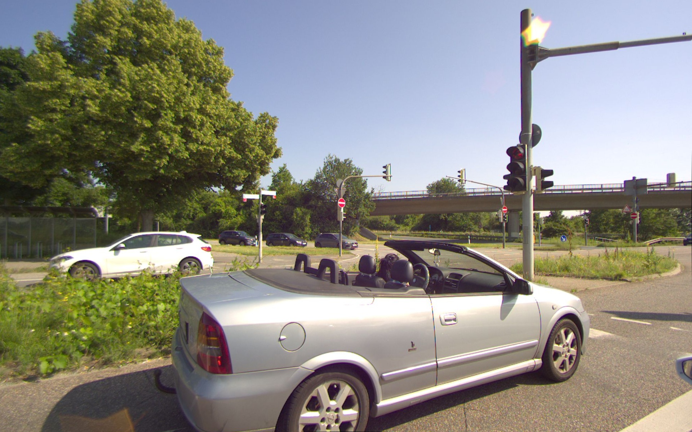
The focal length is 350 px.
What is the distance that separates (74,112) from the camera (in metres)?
17.3

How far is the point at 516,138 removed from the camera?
9241 millimetres

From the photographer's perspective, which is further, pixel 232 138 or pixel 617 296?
pixel 232 138

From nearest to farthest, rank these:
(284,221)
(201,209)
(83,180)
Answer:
(83,180) < (284,221) < (201,209)

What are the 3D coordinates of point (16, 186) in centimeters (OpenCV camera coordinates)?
(-2174, -203, 2324)

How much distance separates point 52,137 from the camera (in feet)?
52.5

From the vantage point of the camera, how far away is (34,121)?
51.8 feet

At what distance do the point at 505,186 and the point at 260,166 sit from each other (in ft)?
51.3

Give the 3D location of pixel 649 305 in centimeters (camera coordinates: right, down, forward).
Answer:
(551, 153, 650)

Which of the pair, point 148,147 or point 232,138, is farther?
point 232,138

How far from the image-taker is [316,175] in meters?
48.8

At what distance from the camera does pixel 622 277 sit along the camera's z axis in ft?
31.6

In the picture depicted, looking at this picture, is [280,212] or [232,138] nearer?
[232,138]

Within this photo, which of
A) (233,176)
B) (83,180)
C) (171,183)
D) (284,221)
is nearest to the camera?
(233,176)

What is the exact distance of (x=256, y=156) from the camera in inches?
798

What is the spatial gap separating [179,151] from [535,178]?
15.6 metres

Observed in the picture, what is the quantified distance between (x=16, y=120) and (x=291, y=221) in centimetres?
3103

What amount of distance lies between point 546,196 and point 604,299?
53.3 metres

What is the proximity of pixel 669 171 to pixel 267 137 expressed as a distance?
123 feet

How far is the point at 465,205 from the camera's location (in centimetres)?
5632

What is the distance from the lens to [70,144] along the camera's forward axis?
1730cm

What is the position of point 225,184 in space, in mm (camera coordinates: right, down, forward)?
(-8060, -2167, 23261)

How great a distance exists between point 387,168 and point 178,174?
45.9ft
